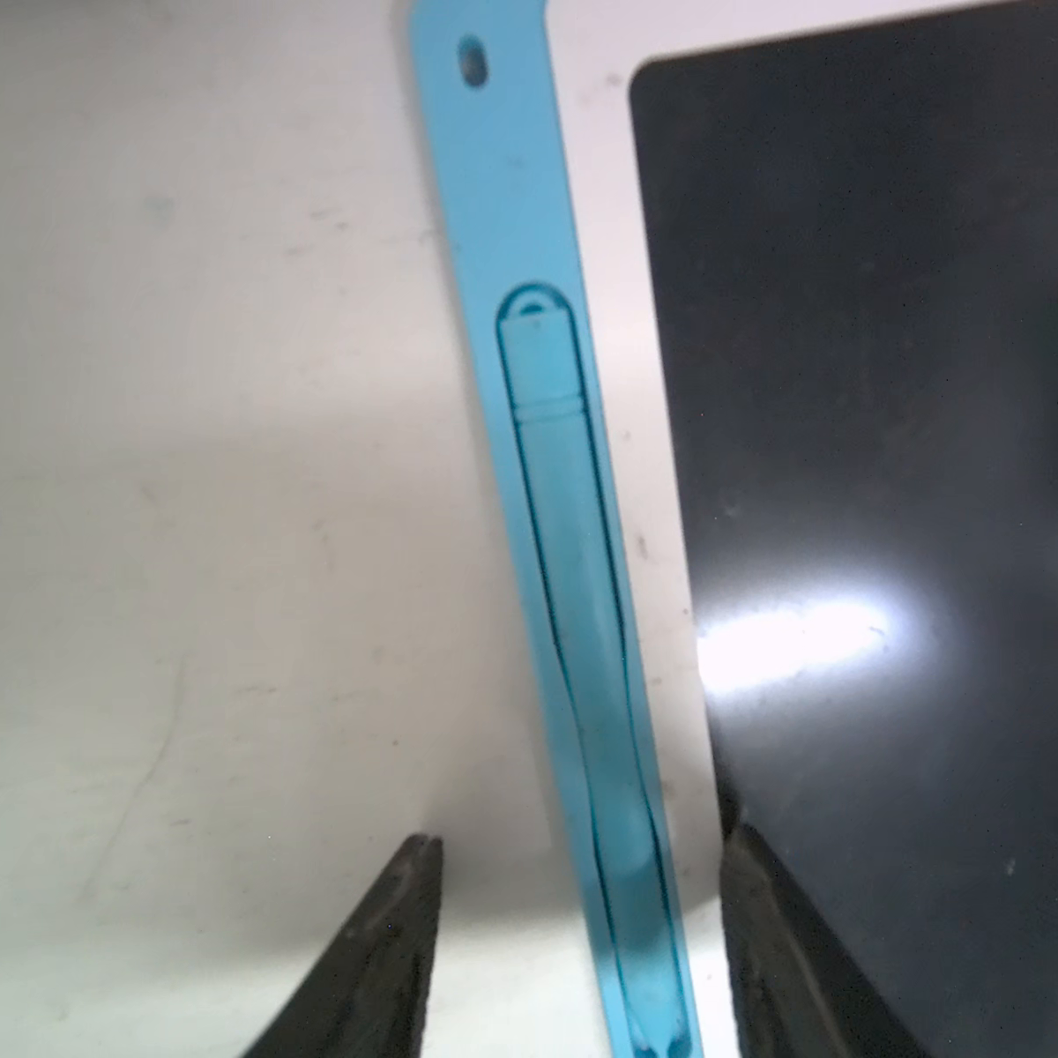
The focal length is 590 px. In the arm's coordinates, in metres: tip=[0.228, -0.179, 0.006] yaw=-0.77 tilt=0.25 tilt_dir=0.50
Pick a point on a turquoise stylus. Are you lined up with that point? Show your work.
Turquoise stylus: at (555, 440)
Going straight down, the gripper lands at: (582, 857)
Offset right in the picture ≈ -0.003 m
Offset up in the picture ≈ 0.063 m
Picture right, in the arm's axes = (cos(yaw), sin(yaw)) = (cos(-0.77), sin(-0.77)) = (0.718, -0.696)
Picture up, in the arm's axes = (-sin(yaw), cos(yaw)) = (0.696, 0.718)
Move = offset right × picture right + offset up × picture up = -0.003 × (0.718, -0.696) + 0.063 × (0.696, 0.718) = (0.042, 0.047) m
New position = tip + move = (0.228, -0.179) + (0.042, 0.047) = (0.270, -0.132) m
Length of the move = √(0.042² + 0.047²) = 0.063 m
Lined up (within 0.02 m)? 0.063 ≥ 0.02, so no
